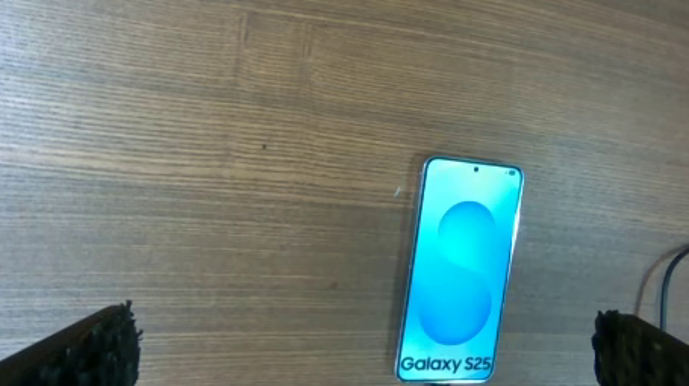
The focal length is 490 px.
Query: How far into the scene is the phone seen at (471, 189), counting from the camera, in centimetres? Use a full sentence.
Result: Measured from the camera, the phone seen at (471, 189) is 31.2 cm away.
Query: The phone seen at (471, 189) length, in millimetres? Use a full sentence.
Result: In the real world, the longest dimension of the phone seen at (471, 189) is about 145 mm.
